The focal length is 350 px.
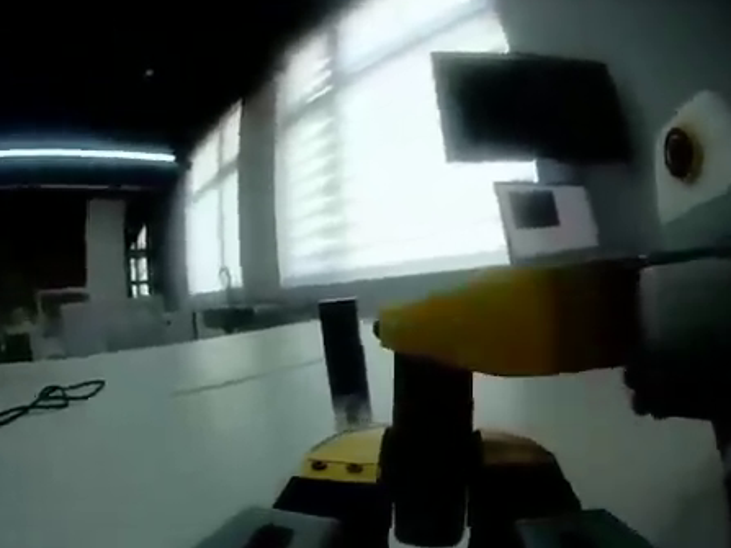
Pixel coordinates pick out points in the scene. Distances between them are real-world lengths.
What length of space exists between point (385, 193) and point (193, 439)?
4.874ft

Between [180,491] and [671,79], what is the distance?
1.465 meters

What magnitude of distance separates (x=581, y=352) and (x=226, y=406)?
17.38 inches

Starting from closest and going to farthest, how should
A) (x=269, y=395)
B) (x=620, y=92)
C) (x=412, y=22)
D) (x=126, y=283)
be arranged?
(x=269, y=395) → (x=620, y=92) → (x=412, y=22) → (x=126, y=283)

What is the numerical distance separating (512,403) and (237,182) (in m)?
2.922

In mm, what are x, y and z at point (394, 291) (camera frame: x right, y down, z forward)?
(138, 84, 1629)

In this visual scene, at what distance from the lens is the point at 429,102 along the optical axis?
1.436 m

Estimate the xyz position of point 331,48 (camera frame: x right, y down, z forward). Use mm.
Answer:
(-272, -1464, 1917)

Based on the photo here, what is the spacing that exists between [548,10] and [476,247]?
1.079 m

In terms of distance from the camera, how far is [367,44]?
1.700 metres

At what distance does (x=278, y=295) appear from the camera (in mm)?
2365

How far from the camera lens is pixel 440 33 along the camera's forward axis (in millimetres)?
1359

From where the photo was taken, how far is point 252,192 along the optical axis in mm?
2584

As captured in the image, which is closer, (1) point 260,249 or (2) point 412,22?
(2) point 412,22

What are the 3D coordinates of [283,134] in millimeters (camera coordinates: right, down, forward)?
(-599, -973, 2274)

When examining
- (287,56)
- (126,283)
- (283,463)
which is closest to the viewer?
(283,463)

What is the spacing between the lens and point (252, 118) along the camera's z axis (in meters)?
2.615

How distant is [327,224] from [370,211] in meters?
0.338

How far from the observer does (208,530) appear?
157mm

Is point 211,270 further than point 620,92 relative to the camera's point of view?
Yes

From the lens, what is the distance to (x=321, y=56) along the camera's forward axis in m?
1.981

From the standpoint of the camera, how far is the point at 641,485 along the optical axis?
12.7 cm

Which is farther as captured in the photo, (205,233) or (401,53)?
(205,233)
